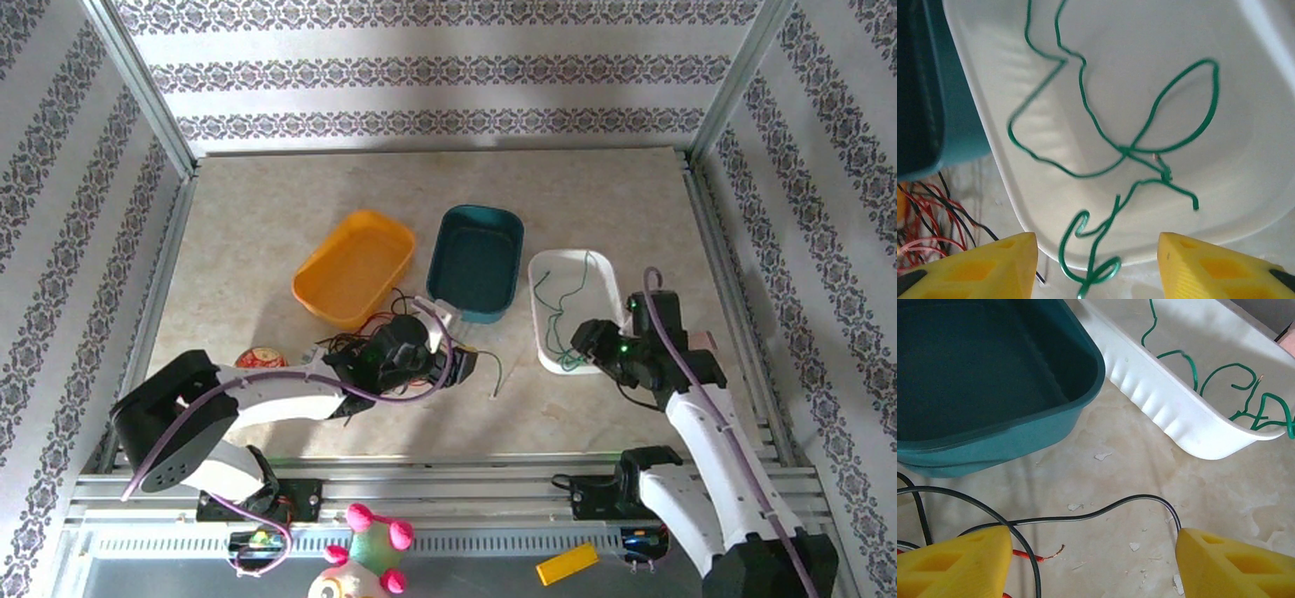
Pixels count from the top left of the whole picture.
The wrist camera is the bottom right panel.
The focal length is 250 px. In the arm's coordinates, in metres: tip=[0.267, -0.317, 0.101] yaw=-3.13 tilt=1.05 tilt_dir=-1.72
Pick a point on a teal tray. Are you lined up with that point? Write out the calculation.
Teal tray: at (972, 368)
Spot straight below the gripper: (1059, 568)
Gap right in the image ≈ -0.095 m
Gap up in the image ≈ 0.164 m
Image right, in the arm's axes = (cos(yaw), sin(yaw)) = (cos(-3.13), sin(-3.13)) = (-1.000, -0.012)
Image up, in the arm's axes = (-sin(yaw), cos(yaw)) = (0.012, -1.000)
Move = gap right * image right + gap up * image up = -0.095 * (-1.000, -0.012) + 0.164 * (0.012, -1.000) = (0.097, -0.163) m
New position = tip + move = (0.267, -0.317) + (0.097, -0.163) = (0.364, -0.480) m
Length of the move = sqrt(0.097^2 + (-0.163)^2) = 0.190 m
Lined up (within 0.02 m)? 0.190 >= 0.02, so no
